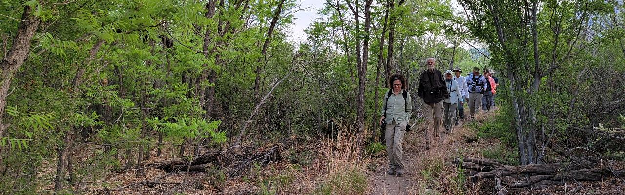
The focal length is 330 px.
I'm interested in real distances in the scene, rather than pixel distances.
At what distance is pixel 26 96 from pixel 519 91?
5227 millimetres

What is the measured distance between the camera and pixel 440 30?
617 cm

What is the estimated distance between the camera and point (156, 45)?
216 inches

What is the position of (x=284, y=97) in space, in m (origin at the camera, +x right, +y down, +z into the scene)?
(-0.66, 0.01, 7.90)

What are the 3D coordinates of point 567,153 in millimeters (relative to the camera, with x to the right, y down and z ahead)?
(3184, 704, 4176)

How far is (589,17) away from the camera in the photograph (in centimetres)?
420

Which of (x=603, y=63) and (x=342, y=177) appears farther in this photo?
(x=603, y=63)

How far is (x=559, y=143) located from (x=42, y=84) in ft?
21.2

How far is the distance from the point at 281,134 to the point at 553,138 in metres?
4.87

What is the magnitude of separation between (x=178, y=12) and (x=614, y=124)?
5.80 meters

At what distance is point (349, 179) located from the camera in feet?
13.4

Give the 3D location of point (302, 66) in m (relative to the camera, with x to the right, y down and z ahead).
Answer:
(-0.21, -0.70, 7.43)

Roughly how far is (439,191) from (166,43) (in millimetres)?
4714

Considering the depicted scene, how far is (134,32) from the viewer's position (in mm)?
2475

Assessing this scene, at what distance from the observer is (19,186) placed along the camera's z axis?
2891 millimetres

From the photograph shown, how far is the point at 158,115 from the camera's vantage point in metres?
6.14

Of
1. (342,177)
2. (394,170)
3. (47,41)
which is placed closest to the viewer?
(47,41)

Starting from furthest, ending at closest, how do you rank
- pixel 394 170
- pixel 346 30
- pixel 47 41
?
pixel 346 30
pixel 394 170
pixel 47 41

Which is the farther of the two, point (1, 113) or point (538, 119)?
point (538, 119)

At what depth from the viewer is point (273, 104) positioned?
7.98 metres

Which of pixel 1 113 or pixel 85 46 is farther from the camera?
pixel 85 46

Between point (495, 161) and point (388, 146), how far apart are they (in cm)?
152

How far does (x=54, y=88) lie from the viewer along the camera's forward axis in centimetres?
312
